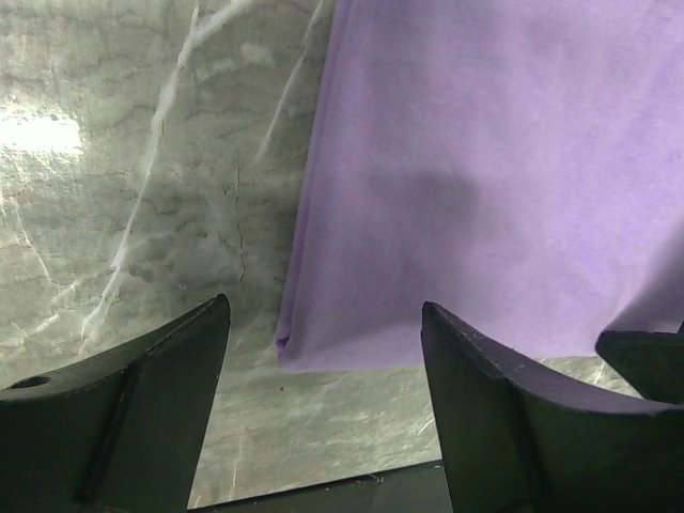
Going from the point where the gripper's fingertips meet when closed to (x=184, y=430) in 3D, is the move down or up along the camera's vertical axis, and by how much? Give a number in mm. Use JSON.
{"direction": "down", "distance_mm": 27}

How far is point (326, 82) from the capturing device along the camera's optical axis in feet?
0.42

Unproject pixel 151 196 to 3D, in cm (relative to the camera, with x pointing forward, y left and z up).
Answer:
(12.8, 5.8, 1.9)

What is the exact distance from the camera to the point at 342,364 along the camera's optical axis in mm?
170

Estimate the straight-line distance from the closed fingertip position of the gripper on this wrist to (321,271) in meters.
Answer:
0.01

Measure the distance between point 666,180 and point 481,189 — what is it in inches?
3.36

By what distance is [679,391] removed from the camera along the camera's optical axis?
0.611ft

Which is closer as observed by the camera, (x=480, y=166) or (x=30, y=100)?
(x=30, y=100)

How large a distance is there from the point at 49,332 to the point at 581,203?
0.21 meters

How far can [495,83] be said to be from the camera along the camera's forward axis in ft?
0.45

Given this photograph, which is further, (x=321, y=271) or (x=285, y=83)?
(x=321, y=271)

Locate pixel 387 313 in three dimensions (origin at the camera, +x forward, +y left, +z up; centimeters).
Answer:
(16.5, -1.9, -2.1)

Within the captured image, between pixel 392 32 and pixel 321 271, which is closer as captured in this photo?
pixel 392 32

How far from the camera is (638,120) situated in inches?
6.12

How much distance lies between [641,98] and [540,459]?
0.15 metres

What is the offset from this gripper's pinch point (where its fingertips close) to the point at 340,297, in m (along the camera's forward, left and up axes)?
(0.007, -0.006, 0.003)

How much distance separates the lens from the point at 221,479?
20.9 cm

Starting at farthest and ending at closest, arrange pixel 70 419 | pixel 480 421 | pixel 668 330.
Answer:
pixel 668 330 > pixel 480 421 > pixel 70 419

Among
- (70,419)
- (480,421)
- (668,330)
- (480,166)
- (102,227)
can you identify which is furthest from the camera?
(668,330)

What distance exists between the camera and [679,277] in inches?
8.16

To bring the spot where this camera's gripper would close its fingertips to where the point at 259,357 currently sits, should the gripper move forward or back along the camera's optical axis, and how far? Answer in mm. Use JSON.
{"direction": "forward", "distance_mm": 26}

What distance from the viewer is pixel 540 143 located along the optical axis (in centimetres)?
15.4

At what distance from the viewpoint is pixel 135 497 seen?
3.33 inches

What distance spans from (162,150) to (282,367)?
0.09 metres

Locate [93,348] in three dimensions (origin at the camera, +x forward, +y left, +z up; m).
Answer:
(0.149, 0.089, -0.032)

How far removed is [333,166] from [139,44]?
0.06 metres

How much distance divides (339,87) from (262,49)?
0.03 m
